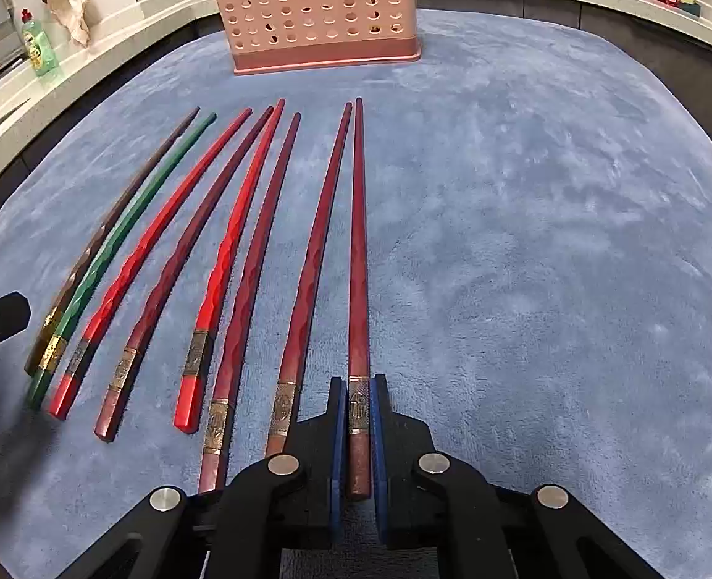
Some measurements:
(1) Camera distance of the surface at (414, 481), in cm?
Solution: It's about 7.1cm away.
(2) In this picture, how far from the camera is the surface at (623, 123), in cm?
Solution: 21.4cm or so.
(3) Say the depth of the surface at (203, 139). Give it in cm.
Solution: Somewhere near 24.5cm.
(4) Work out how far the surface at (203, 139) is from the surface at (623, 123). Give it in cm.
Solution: About 31.0cm, straight-line.
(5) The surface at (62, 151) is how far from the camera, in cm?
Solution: Around 30.8cm.
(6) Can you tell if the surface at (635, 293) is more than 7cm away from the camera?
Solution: yes
